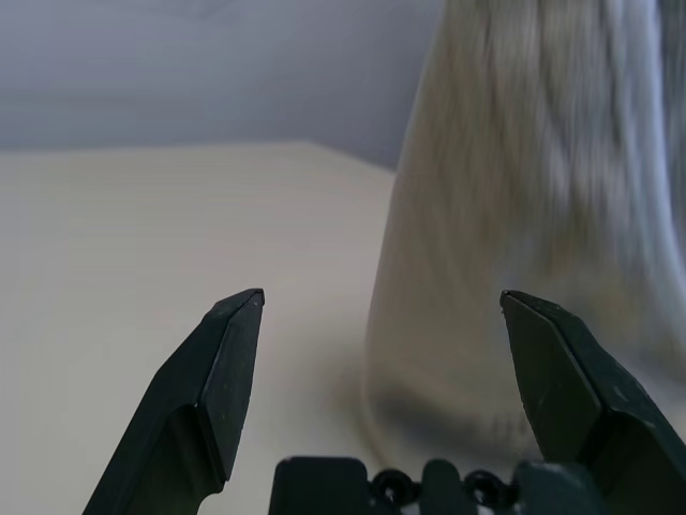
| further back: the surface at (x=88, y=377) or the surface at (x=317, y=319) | The surface at (x=317, y=319). |
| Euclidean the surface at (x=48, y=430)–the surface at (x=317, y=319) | 23.8 centimeters. |
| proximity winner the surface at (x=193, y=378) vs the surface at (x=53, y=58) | The surface at (x=193, y=378). |
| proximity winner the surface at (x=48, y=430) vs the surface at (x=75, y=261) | The surface at (x=48, y=430). |
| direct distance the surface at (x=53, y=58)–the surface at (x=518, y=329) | 93.7 centimeters. |
